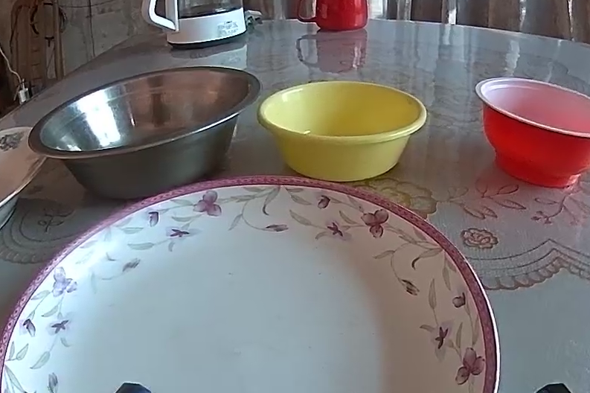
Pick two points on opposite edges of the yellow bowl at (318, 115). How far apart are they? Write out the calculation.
Physical size ≈ 9.0 cm
Edges: (271, 131), (414, 131)
Size in pixels = 414 - 271 = 143 px
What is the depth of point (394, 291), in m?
0.214
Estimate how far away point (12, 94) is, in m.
1.876
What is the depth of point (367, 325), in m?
0.200
